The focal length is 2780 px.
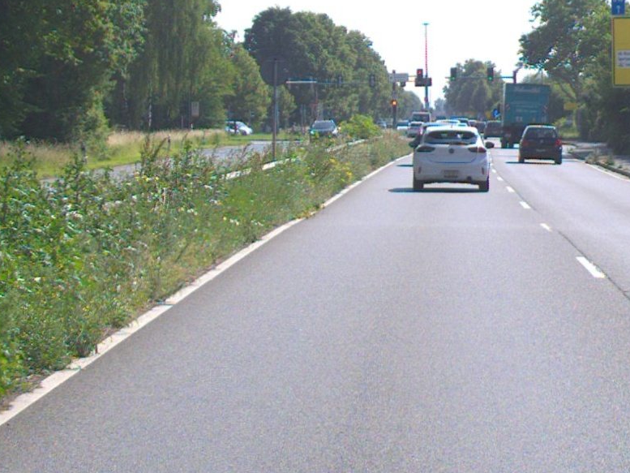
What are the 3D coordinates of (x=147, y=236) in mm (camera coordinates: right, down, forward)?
(-1400, -3, 23327)

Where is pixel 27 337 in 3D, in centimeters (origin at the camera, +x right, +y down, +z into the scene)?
(-149, 52, 1454)

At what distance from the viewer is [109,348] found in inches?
691

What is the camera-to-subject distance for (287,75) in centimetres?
5428

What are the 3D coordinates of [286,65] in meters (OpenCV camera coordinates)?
(-0.56, -3.31, 54.27)

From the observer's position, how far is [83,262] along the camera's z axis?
18.6 meters

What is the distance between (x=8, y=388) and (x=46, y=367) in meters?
1.29

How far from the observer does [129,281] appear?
20.3m

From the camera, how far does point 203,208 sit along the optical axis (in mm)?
27920

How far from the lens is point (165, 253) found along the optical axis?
909 inches

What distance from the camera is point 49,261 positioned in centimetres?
1749

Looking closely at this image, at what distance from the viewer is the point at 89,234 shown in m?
19.2

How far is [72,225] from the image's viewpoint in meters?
20.0
